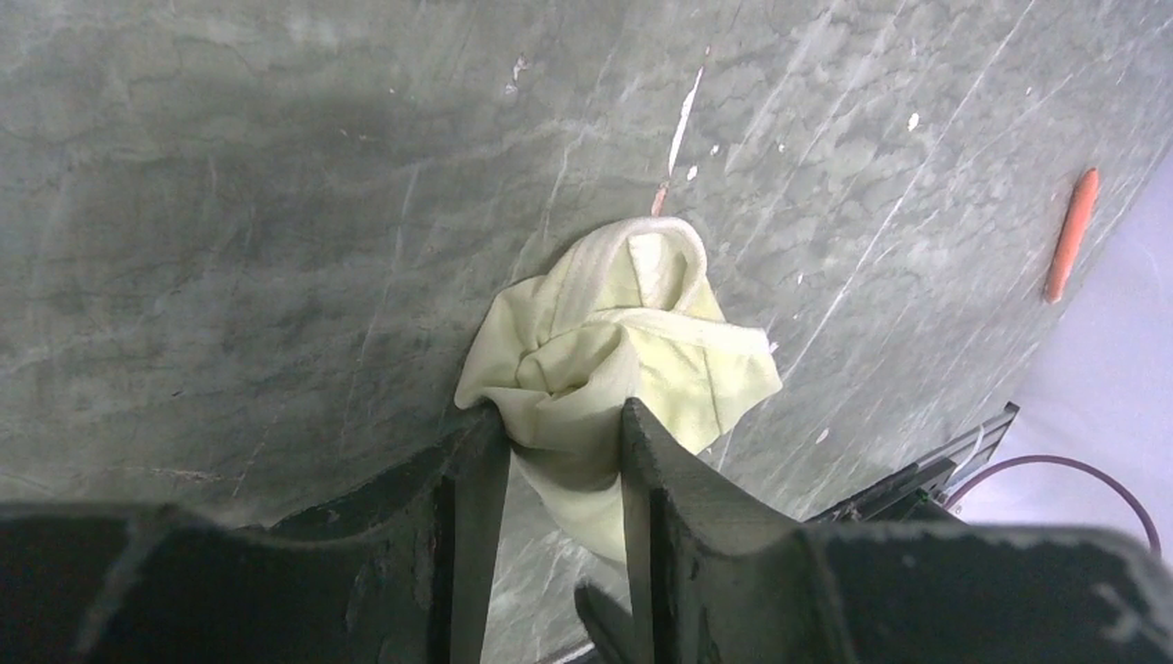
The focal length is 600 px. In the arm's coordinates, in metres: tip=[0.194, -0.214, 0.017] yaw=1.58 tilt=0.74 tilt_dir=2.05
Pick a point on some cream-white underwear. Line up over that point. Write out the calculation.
Cream-white underwear: pixel (623, 345)
Where the gripper would land: (560, 405)
Error right in the picture ≈ 0.012 m
Error up in the picture ≈ 0.018 m
Picture right, in the arm's axes = (cos(yaw), sin(yaw)) = (cos(1.58), sin(1.58)) = (-0.009, 1.000)
Picture up, in the arm's axes = (-sin(yaw), cos(yaw)) = (-1.000, -0.009)
Move = error right × picture right + error up × picture up = 0.012 × (-0.009, 1.000) + 0.018 × (-1.000, -0.009) = (-0.018, 0.012) m
New position = tip + move = (0.194, -0.214) + (-0.018, 0.012) = (0.176, -0.202) m
Length of the move = √((-0.018)² + 0.012²) = 0.022 m
Already lined up (within 0.02 m)? 0.022 ≥ 0.02, so no
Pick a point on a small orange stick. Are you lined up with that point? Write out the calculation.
Small orange stick: pixel (1072, 235)
Where the gripper would land: (560, 405)
Error right in the picture ≈ 0.430 m
Error up in the picture ≈ -0.066 m, after correcting for the viewing angle (in raw pixels, the point is above the landing spot)
Picture right, in the arm's axes = (cos(yaw), sin(yaw)) = (cos(1.58), sin(1.58)) = (-0.009, 1.000)
Picture up, in the arm's axes = (-sin(yaw), cos(yaw)) = (-1.000, -0.009)
Move = error right × picture right + error up × picture up = 0.430 × (-0.009, 1.000) + (-0.066) × (-1.000, -0.009) = (0.062, 0.431) m
New position = tip + move = (0.194, -0.214) + (0.062, 0.431) = (0.256, 0.217) m
Length of the move = √(0.062² + 0.431²) = 0.435 m
Lined up (within 0.02 m)? 0.435 ≥ 0.02, so no
